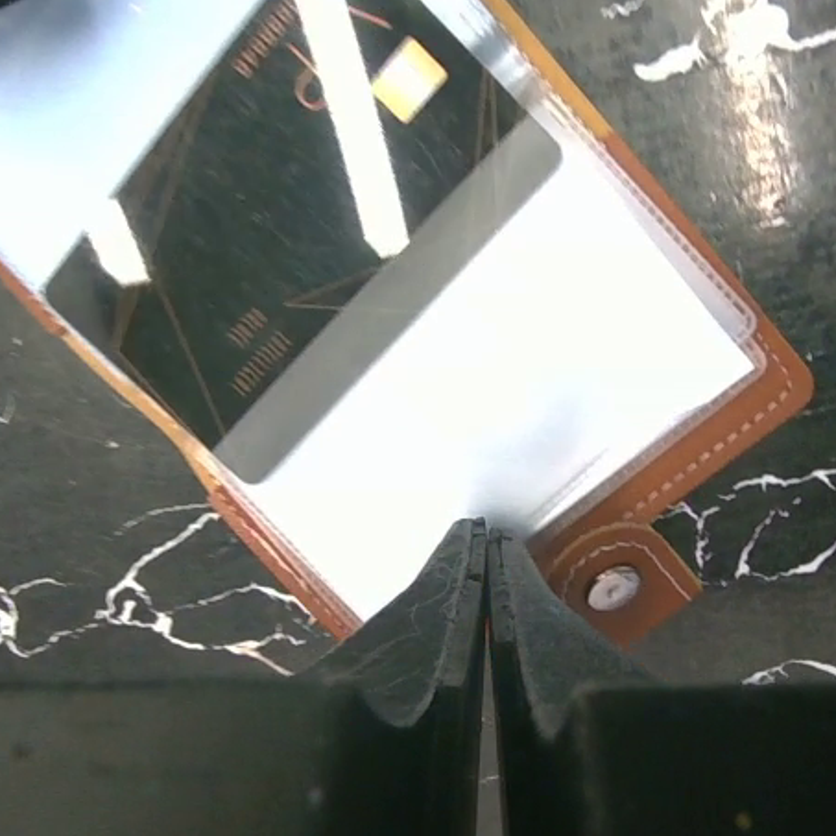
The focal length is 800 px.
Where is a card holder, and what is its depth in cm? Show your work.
Pixel: (307, 200)
Endpoints: (159, 428), (553, 60)
Span in pixels = sqrt((553 - 159)^2 + (428 - 60)^2) = 539 px
Real span: about 10.1 cm
Depth = focal length * real span / span in pixels = 800 * 10.1 / 539 = 15.0 cm
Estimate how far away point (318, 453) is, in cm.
15.5
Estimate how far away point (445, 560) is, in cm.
12.1
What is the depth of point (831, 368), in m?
0.147
